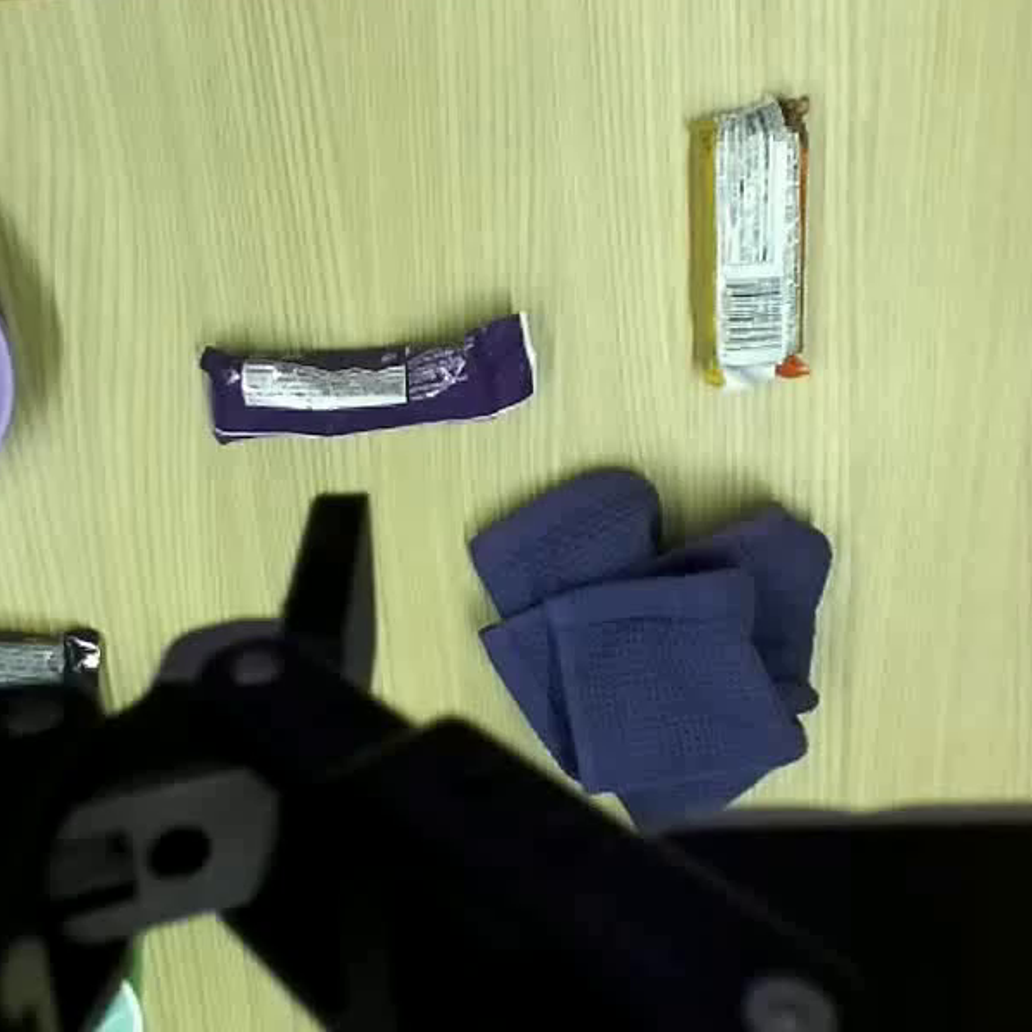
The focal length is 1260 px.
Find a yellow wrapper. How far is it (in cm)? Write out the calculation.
Position in the image: (749, 220)
Edge pixels: (748, 104), (748, 385)
Size in the image = 385 - 104 = 281 px
Physical size ≈ 12.0 cm
Depth = focal length × physical size / size in the image = 1260 × 12.0 / 281 = 53.8 cm
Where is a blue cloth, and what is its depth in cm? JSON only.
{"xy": [684, 663], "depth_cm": 53.5}
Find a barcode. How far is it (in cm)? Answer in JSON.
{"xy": [755, 318], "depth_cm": 53.8}
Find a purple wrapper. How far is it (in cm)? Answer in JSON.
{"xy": [371, 385], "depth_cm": 53.7}
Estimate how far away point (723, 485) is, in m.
0.588
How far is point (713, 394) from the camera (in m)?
0.574
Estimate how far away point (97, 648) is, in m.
0.603
